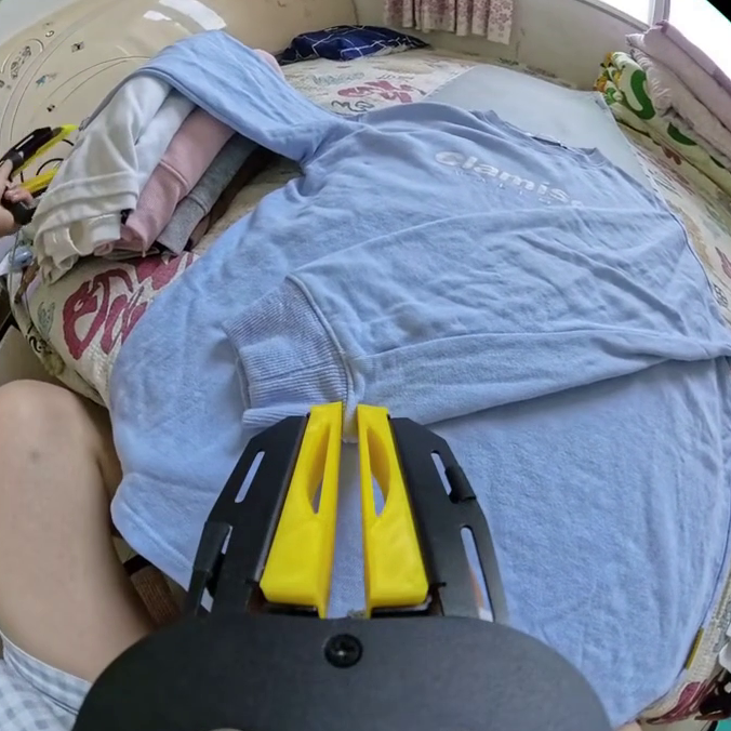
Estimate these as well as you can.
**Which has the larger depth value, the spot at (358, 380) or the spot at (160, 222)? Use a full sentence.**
Checking the spot at (358, 380) against the spot at (160, 222), the farther from the camera turns out to be the spot at (160, 222).

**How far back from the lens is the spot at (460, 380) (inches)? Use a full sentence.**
In camera coordinates, the spot at (460, 380) has a depth of 8.4 inches.

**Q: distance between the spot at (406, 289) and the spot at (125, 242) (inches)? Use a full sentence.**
Measured point to point, the spot at (406, 289) and the spot at (125, 242) are 14.5 inches apart.

